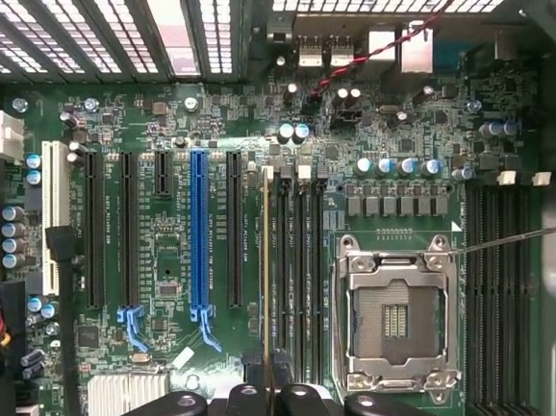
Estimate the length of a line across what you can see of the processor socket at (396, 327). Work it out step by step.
Physical span ≈ 8.3 cm
Edges: (396, 252), (396, 391)
Apparent span = 391 − 252 = 139 px
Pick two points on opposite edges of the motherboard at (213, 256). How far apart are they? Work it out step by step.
Physical span ≈ 31.7 cm
Edges: (5, 256), (538, 257)
Apparent span = √((538 − 5)² + (257 − 256)²) = 533 px
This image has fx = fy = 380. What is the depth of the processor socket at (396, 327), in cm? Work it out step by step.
Distance from the camera = focal length × physical span / apparent span = 380 × 8.3 / 139 = 22.7 cm
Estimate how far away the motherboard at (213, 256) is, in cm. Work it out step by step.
Distance from the camera = focal length × physical span / apparent span = 380 × 31.7 / 533 = 22.6 cm
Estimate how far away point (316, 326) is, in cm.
22.4
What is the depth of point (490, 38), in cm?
20.8
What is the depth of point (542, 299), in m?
0.229
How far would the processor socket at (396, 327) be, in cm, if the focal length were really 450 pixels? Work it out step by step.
Distance from the camera = focal length × physical span / apparent span = 450 × 8.3 / 139 = 26.9 cm
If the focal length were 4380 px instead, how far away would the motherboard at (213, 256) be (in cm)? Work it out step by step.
Distance from the camera = focal length × physical span / apparent span = 4380 × 31.7 / 533 = 260.5 cm
